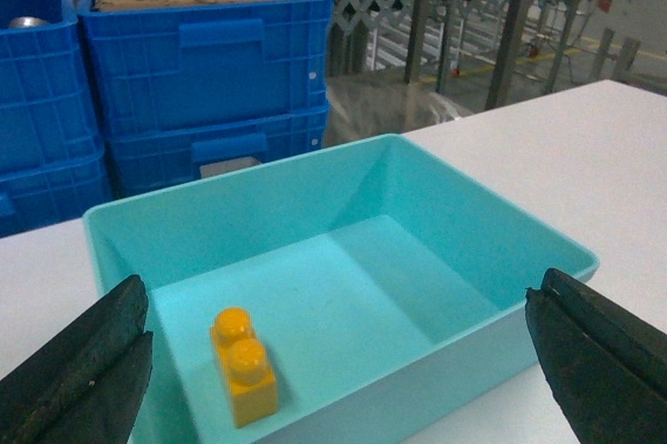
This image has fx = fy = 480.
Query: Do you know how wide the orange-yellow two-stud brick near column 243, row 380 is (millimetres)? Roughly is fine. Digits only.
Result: 31
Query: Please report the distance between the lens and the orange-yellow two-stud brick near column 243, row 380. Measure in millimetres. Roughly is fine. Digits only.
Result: 300
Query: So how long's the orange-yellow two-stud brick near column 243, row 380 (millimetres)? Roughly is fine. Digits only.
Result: 75
